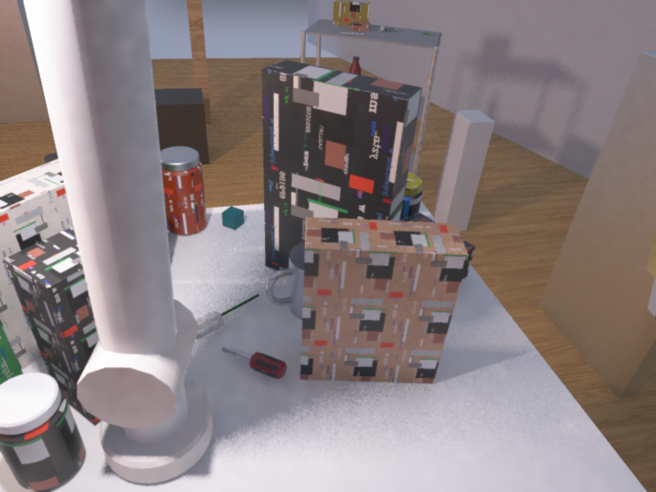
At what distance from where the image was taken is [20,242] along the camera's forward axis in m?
0.551

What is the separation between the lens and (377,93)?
57.0cm

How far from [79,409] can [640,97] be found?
171.0 cm

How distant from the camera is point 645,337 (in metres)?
1.604

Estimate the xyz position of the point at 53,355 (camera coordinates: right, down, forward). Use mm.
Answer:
(-285, 114, 517)

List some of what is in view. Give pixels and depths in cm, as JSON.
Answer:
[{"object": "jar", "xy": [38, 432], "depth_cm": 44.6}, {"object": "block", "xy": [233, 217], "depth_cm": 86.9}, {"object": "screwdriver", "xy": [216, 318], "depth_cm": 67.6}]

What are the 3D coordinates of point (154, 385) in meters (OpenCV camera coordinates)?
(-0.149, 0.120, 0.428)

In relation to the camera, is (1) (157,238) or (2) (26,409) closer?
(1) (157,238)

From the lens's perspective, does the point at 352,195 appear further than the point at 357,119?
Yes

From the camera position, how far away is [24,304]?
0.493 meters

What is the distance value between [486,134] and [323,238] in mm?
1948

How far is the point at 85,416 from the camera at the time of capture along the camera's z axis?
1.820 ft

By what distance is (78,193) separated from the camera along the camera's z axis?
1.109 ft

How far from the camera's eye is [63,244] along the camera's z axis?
19.24 inches

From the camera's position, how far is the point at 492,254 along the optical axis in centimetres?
241.8

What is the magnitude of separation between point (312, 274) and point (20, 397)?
29.3 cm

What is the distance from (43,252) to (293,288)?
0.313m

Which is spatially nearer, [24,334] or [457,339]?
[24,334]
